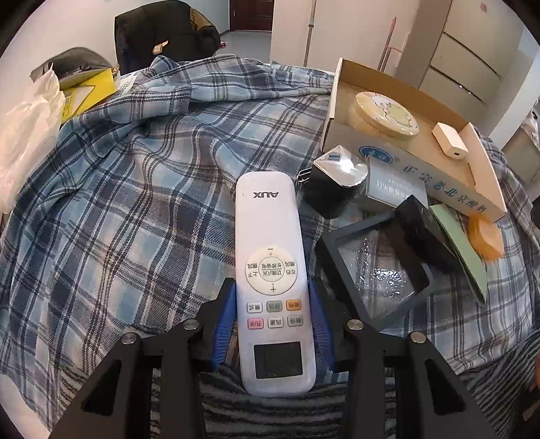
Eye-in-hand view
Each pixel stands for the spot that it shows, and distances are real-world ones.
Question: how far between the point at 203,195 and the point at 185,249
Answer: 4.5 cm

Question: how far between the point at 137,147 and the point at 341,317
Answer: 20.9 cm

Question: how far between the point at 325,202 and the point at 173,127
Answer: 16.0 cm

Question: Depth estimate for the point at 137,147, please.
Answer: 16.8 cm

